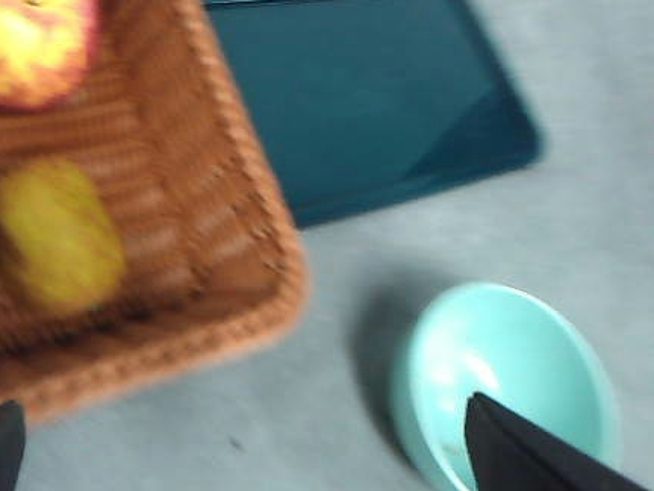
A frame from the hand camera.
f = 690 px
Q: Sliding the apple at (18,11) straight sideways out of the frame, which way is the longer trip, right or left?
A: Right
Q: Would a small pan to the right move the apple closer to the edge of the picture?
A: Yes
